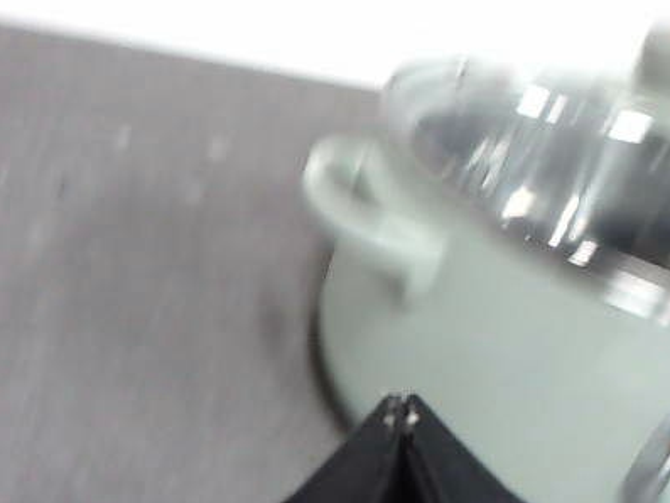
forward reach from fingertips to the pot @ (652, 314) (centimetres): 11
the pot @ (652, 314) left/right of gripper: right
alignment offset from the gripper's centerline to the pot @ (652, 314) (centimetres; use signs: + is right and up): (8, -3)
